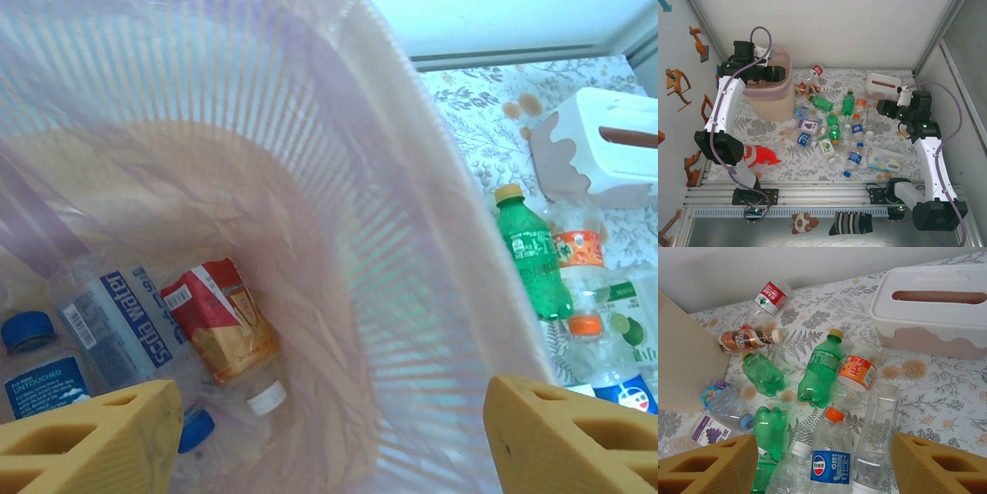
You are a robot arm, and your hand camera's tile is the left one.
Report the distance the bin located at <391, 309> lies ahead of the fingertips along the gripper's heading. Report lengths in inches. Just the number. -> 2.3
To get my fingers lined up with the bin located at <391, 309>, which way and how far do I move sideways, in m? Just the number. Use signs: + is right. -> 0.022
